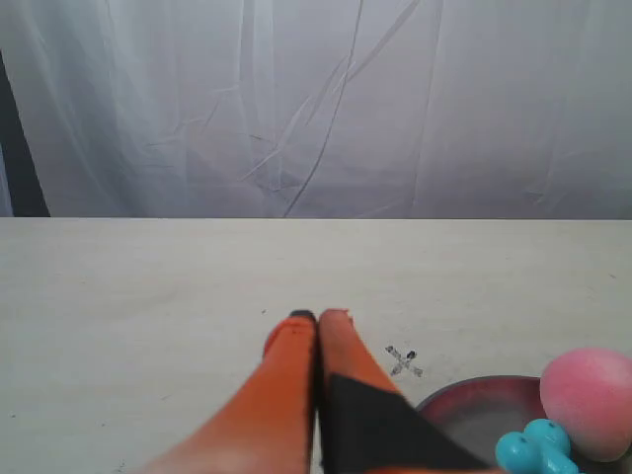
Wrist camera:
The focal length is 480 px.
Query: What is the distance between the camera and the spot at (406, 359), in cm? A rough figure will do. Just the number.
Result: 45
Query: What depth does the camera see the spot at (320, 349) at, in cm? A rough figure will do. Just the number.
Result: 10
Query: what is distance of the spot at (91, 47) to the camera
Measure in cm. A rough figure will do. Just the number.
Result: 72
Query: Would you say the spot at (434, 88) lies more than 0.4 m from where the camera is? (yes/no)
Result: Yes
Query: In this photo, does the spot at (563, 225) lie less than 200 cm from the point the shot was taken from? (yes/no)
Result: Yes
